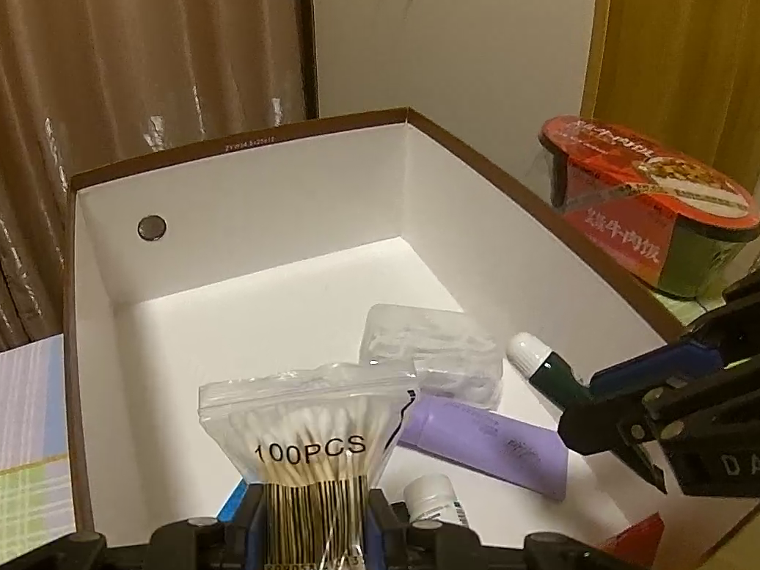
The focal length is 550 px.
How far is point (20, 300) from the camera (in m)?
1.20
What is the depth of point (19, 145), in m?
0.99
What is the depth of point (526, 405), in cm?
31.2
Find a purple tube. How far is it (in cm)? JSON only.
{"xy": [521, 454], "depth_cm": 27.3}
